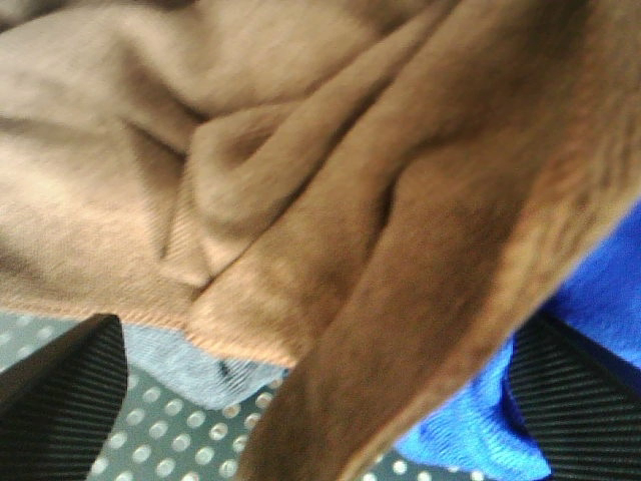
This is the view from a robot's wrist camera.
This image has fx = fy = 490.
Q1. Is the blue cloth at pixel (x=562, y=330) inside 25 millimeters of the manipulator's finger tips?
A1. No.

